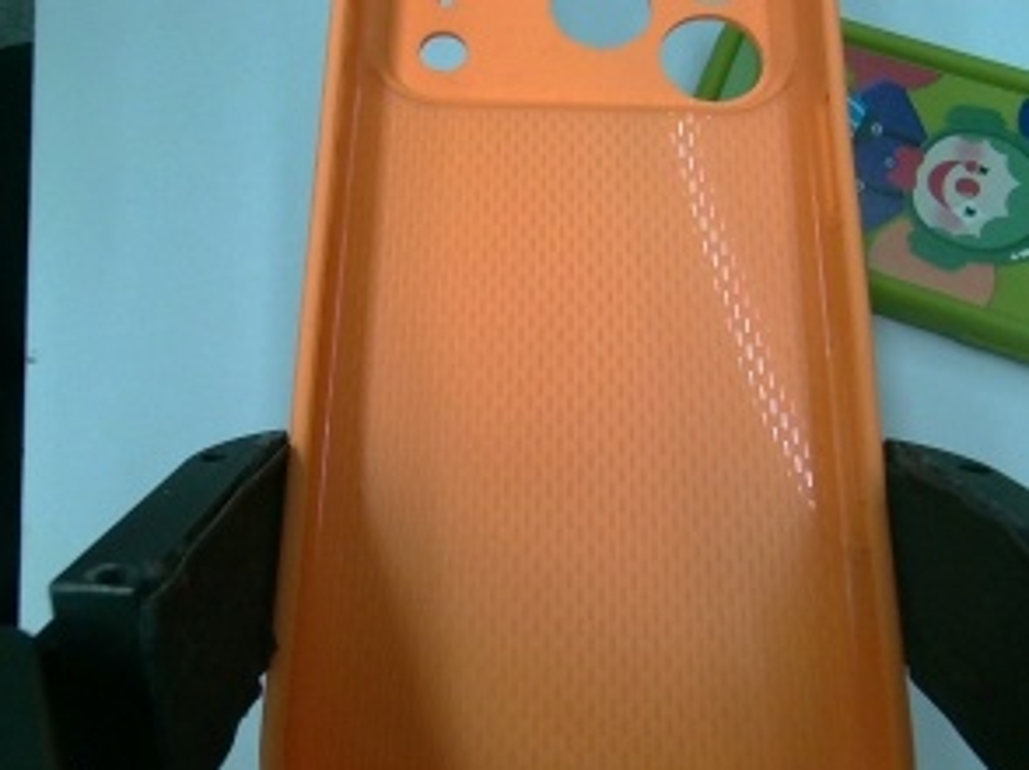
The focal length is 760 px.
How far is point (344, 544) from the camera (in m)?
0.09
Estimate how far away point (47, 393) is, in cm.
19.8
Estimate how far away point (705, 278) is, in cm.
9.9
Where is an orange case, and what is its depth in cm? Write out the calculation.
Location: (589, 645)
Endpoints: (295, 420), (876, 420)
Apparent size = 876 − 295 = 581 px
True size ≈ 6.7 cm
Distance from the camera = focal length × true size / apparent size = 760 × 6.7 / 581 = 8.8 cm
